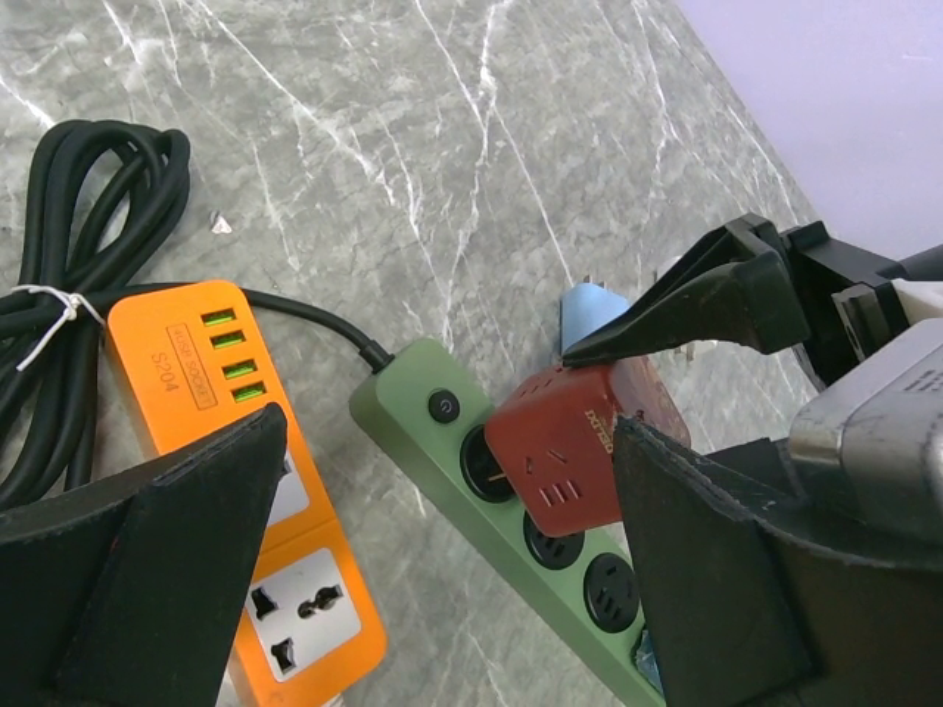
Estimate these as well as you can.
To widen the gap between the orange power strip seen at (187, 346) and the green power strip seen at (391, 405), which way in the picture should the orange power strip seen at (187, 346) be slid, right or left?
Left.
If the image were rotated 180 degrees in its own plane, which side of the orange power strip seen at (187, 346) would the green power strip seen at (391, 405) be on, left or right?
Left.
